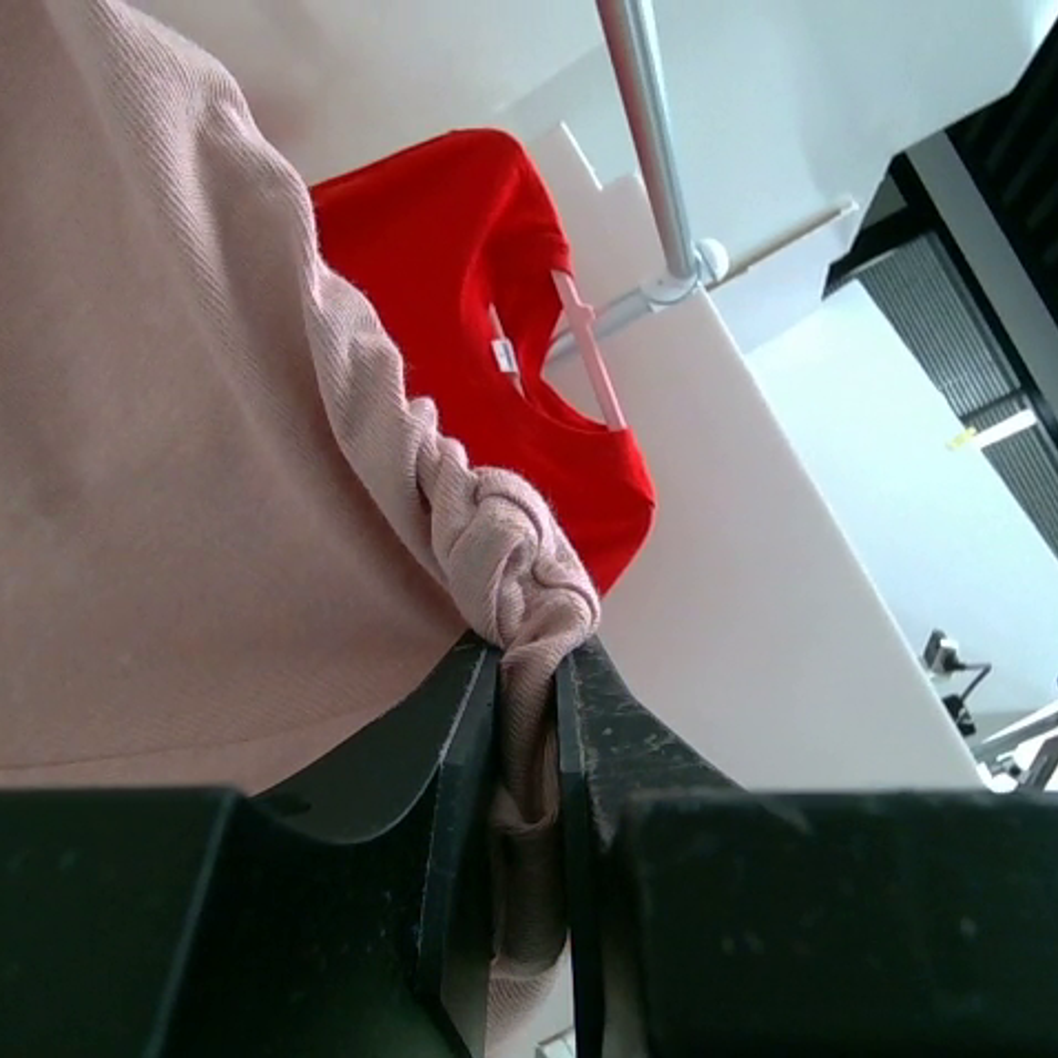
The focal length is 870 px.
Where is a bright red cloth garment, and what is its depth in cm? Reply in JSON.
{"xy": [441, 231], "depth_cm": 61.1}
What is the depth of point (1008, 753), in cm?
191.0
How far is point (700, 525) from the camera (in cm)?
76.4
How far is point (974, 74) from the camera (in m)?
1.272
